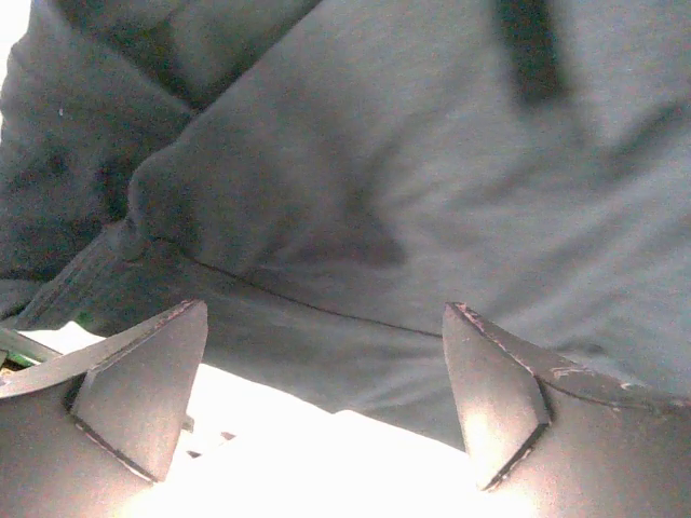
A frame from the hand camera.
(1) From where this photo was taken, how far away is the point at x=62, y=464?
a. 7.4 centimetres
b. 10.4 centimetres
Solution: a
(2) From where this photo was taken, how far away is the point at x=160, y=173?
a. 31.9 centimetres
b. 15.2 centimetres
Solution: b
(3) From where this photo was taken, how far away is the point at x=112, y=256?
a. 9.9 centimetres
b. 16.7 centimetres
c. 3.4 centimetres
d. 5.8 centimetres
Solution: b
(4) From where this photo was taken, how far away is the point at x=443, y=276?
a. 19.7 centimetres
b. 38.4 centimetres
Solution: a
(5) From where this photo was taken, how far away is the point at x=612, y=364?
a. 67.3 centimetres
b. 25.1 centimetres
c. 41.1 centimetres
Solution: b
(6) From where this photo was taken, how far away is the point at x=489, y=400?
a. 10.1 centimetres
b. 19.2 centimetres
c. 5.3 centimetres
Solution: a
